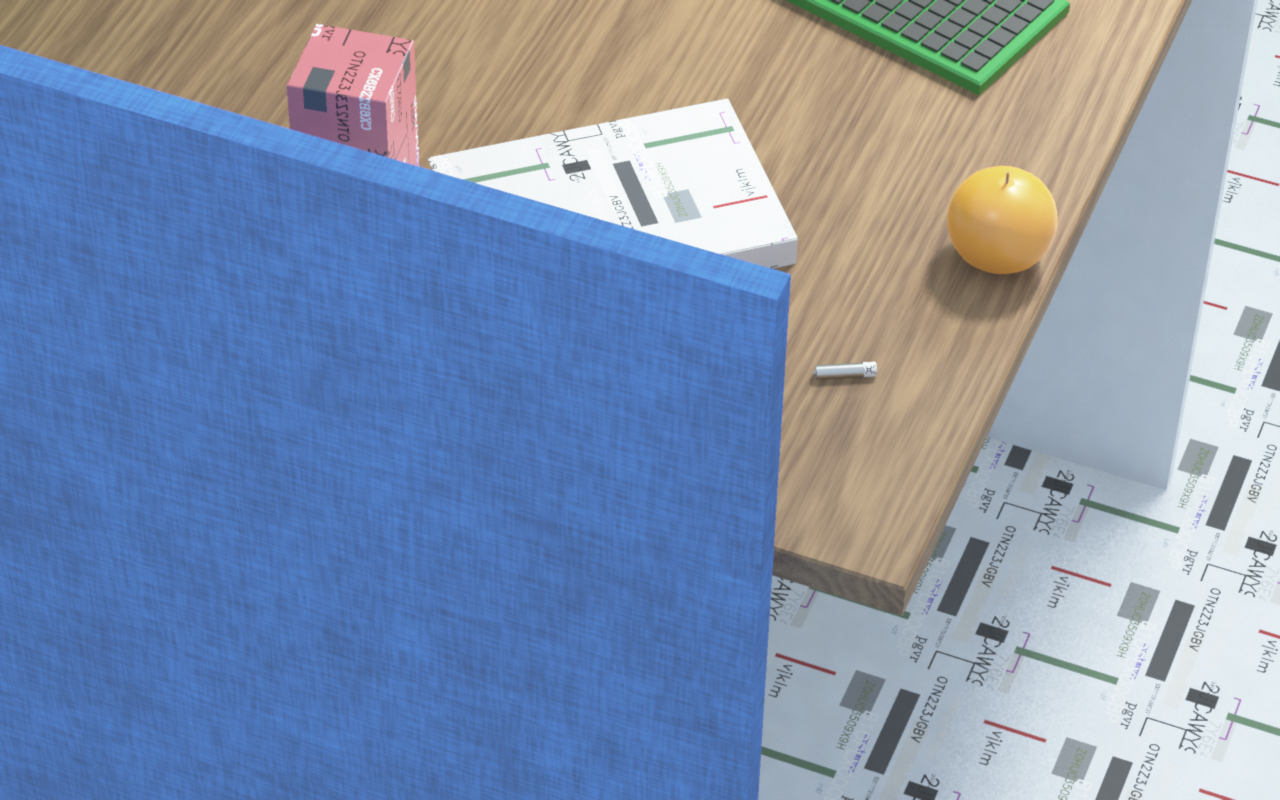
<question>Please report the distance between the lens and the battery near 845,370. In centimeters, please. A rough figure will do. Write numbers in words.</question>
<answer>Two hundred fifty-four centimetres</answer>
<question>Camera distance of point 518,146, in centimeters? A rough figure will do. Write numbers in words.</question>
<answer>Two hundred sixty-eight centimetres</answer>
<question>What is the depth value of point 1080,465, in centimeters? A rough figure will do. Write numbers in words.</question>
<answer>Three hundred sixty-nine centimetres</answer>
<question>Which is nearer to us in this shot, point 93,310 or point 898,66?</question>
<answer>Point 93,310</answer>
<question>Point 445,716 nearer to the lens than point 542,172? (yes/no)</question>
<answer>Yes</answer>
